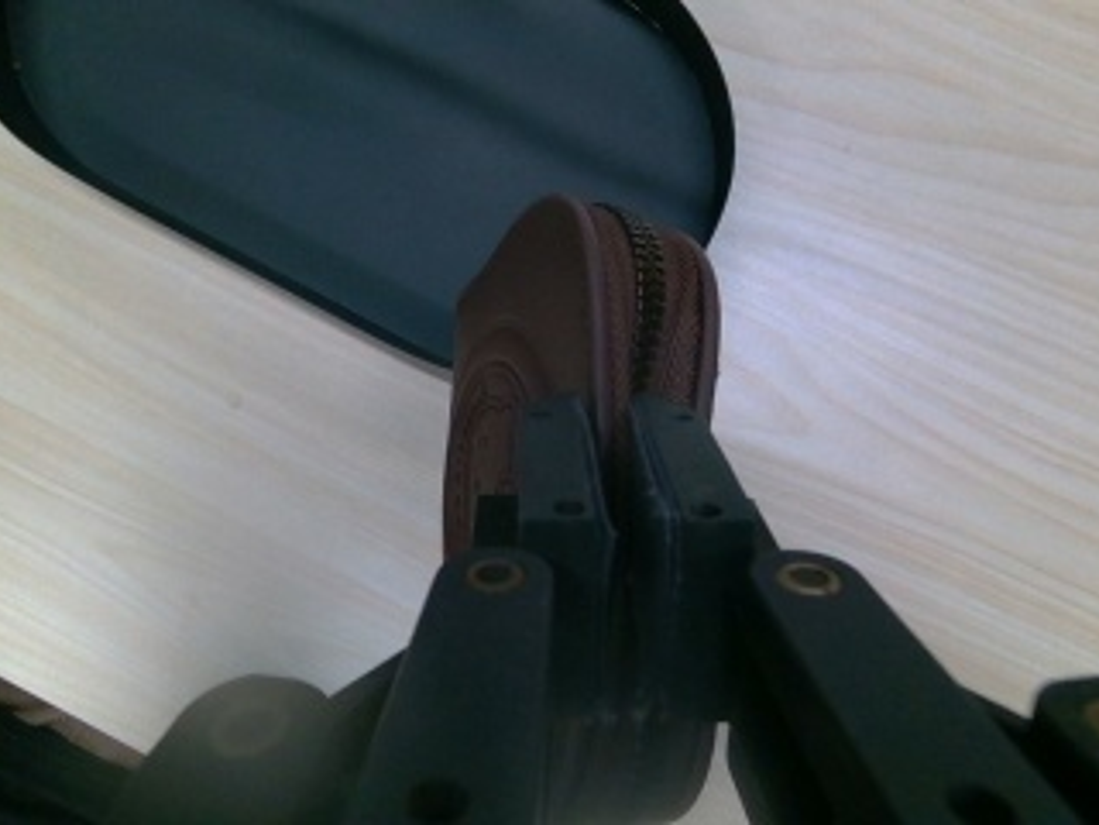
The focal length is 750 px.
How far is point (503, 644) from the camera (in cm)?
6.3
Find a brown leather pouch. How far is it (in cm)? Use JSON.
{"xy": [585, 304], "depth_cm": 12.7}
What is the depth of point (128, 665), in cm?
30.6
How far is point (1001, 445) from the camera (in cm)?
27.6
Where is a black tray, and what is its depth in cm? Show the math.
Position in the image: (338, 132)
Edge pixels: (84, 182), (729, 182)
Size in the image = 729 - 84 = 645 px
Real size: about 25.0 cm
Distance from the camera = focal length * real size / size in the image = 750 * 25.0 / 645 = 29.1 cm
